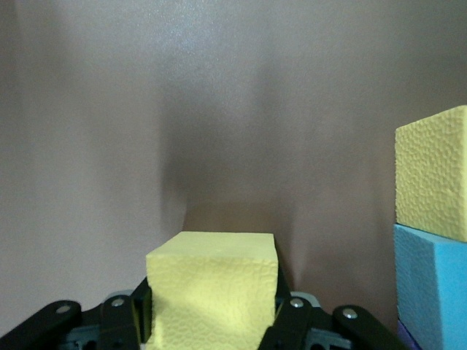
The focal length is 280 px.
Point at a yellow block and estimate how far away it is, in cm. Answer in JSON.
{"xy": [214, 292], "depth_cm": 12.0}
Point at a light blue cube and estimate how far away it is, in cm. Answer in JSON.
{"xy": [432, 281], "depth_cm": 12.7}
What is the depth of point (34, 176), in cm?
19.2
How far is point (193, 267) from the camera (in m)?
0.120
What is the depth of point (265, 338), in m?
0.087
